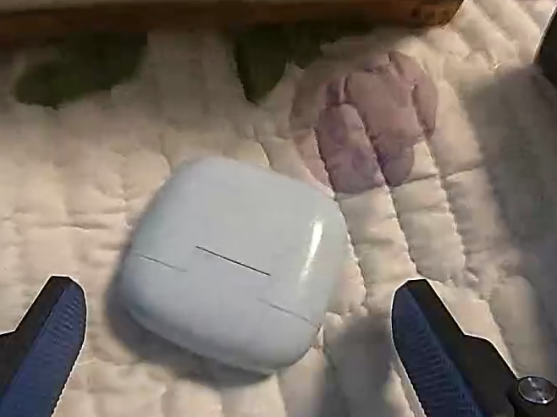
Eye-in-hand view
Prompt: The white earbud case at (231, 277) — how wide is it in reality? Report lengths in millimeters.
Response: 44 mm

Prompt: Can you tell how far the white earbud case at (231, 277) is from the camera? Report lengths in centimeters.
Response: 10.2 cm

